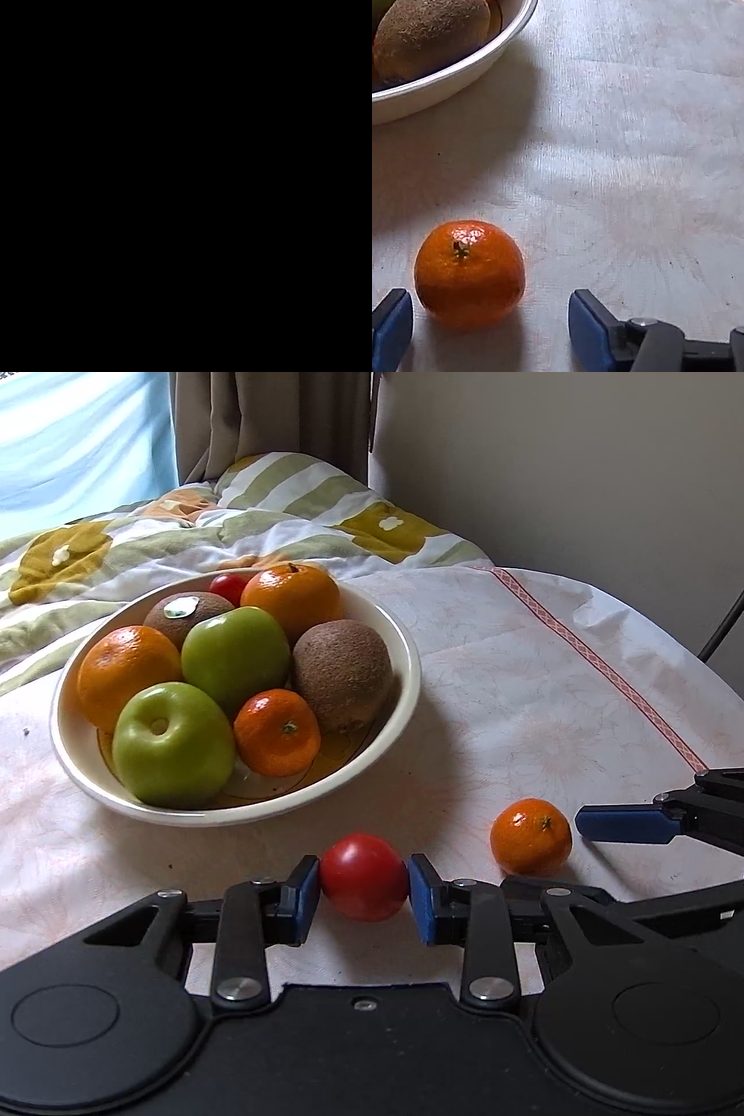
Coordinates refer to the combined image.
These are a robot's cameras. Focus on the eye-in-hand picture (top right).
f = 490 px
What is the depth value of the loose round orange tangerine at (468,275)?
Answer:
I'd estimate 14.8 cm.
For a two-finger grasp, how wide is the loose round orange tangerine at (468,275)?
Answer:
About 3.6 cm across.
